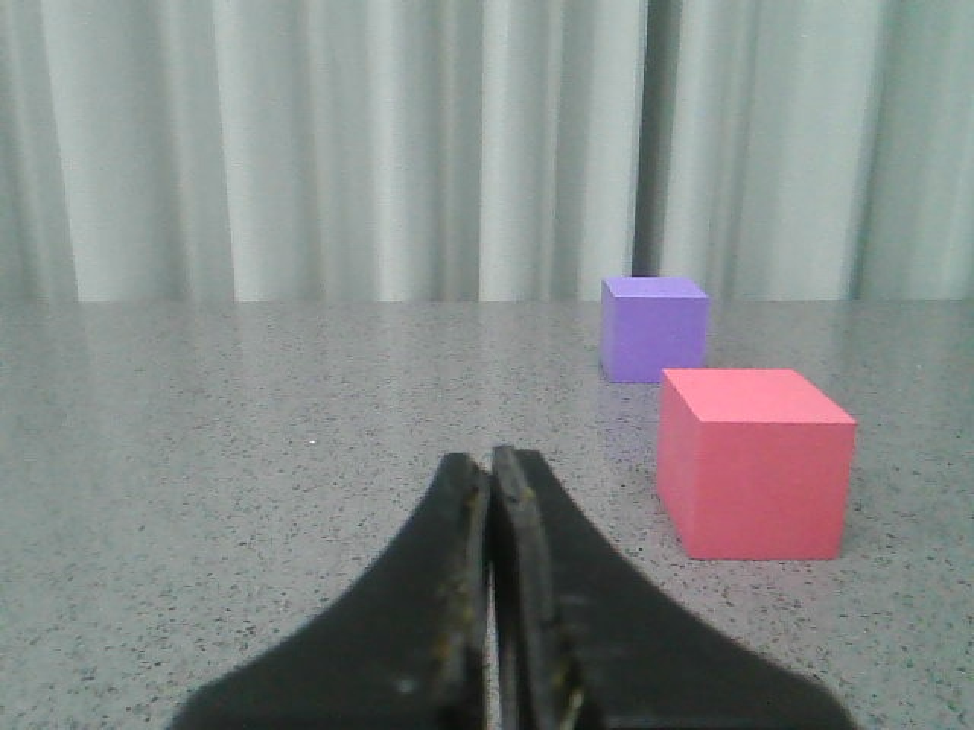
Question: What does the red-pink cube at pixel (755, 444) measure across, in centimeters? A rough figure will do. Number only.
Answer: 8

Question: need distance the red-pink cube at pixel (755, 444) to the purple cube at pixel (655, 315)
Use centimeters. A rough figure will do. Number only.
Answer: 20

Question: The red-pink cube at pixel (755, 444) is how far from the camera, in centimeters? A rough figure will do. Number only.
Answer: 29

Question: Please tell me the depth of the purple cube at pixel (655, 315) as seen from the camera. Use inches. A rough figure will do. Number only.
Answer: 19

